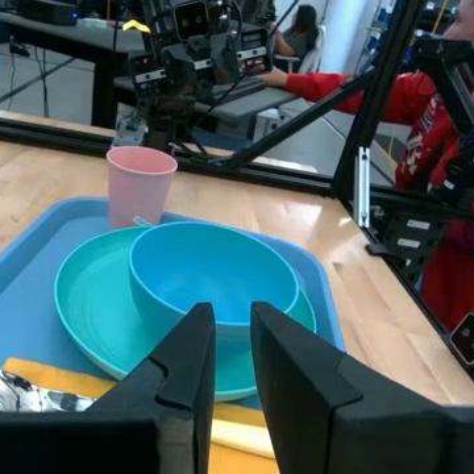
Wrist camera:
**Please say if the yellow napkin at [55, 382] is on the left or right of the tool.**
I'm going with left.

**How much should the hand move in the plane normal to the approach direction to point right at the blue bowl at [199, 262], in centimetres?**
Go 0.1 centimetres left and 11.7 centimetres down.

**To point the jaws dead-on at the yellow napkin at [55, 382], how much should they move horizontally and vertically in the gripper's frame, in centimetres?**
You'd move 11.6 centimetres left and 16.5 centimetres down.

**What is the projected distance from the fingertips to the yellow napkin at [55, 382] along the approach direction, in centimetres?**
Around 18.2 centimetres forward.

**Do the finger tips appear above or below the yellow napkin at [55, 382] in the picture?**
In the picture, the finger tips are above the yellow napkin at [55, 382].

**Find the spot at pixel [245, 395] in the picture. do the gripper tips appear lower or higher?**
The gripper tips are higher in the picture.

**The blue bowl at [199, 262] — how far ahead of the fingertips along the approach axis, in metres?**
Approx. 0.315 metres.

